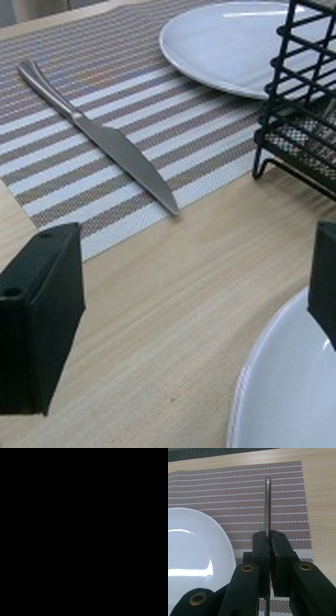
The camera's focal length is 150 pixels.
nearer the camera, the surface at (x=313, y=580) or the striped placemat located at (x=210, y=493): surface at (x=313, y=580)
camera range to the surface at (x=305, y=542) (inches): 7
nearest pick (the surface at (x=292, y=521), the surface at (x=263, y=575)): surface at (x=263, y=575)
